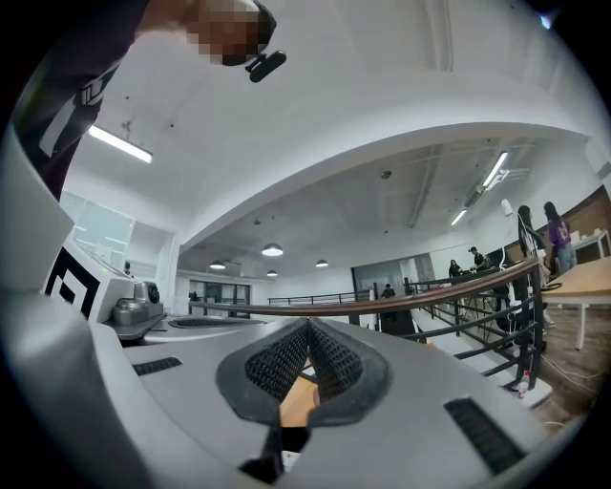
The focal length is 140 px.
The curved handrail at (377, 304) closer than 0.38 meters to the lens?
Nope.
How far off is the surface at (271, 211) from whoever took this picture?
Around 4.26 meters.
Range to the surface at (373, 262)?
Around 6.40 meters.
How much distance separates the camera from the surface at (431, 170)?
Around 2.90 meters.
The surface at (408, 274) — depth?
Around 6.02 meters.
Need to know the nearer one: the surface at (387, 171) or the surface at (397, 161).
The surface at (387, 171).
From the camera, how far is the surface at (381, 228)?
Around 5.90 meters.
